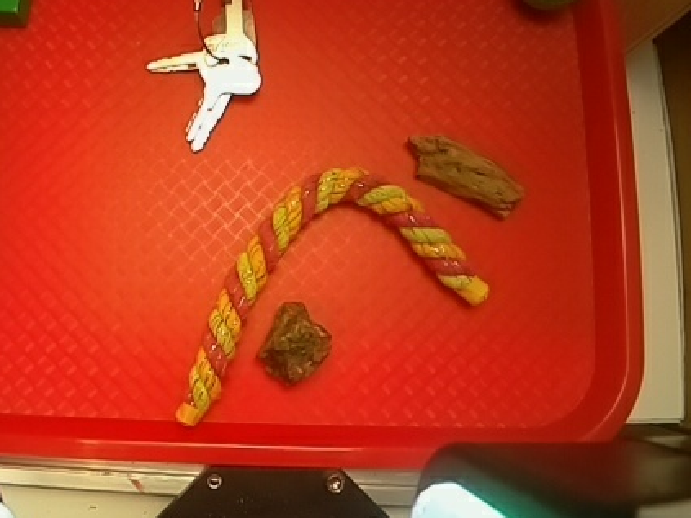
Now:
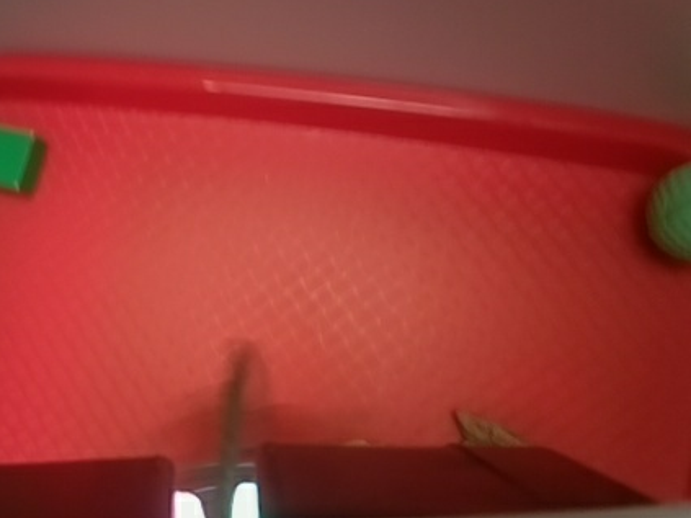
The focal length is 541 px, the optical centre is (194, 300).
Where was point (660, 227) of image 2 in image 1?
out of view
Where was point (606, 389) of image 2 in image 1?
[516, 114]
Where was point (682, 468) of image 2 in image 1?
[586, 166]
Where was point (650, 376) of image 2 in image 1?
[545, 101]
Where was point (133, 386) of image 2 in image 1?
[146, 169]
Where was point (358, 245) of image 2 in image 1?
[312, 30]
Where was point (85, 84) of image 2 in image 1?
out of view
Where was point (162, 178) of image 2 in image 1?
out of view
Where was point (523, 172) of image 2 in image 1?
out of view
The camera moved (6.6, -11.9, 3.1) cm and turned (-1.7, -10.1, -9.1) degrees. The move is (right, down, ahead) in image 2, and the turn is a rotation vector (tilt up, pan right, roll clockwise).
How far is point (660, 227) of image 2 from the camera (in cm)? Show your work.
Match in image 1: out of view, so can't triangulate
Depth ~ 21.3 cm
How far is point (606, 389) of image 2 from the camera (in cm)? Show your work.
Match in image 1: (516, 114)
Lens distortion: too large to triangulate
Depth ~ 22.4 cm
